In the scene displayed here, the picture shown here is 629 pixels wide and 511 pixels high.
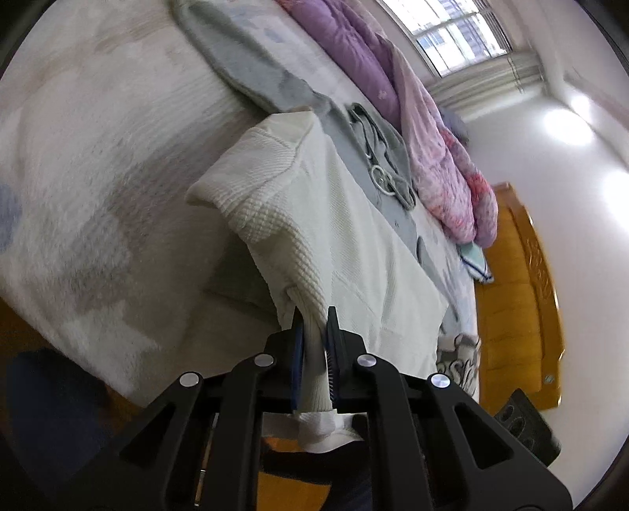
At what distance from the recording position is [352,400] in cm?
6.5

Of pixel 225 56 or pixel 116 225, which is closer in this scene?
pixel 116 225

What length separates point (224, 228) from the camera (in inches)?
8.35

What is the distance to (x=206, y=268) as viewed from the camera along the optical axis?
19.1cm

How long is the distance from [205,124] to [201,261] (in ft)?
0.50

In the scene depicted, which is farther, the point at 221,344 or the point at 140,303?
the point at 221,344

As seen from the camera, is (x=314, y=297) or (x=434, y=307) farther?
(x=434, y=307)

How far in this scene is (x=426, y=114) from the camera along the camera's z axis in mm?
721

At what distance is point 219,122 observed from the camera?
232mm

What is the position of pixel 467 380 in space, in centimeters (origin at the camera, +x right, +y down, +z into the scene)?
(36.6, 30.4, 43.3)

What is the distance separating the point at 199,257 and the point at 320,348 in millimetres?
137

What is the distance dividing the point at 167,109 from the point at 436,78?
10.889ft

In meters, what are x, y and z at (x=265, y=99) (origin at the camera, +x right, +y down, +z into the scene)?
(-0.060, -0.192, 0.255)

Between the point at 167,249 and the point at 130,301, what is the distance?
0.05 metres

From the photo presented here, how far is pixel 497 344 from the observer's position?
1014 mm

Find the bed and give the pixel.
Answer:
(79,177)

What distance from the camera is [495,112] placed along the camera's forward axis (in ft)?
7.06

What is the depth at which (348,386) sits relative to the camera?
0.07m
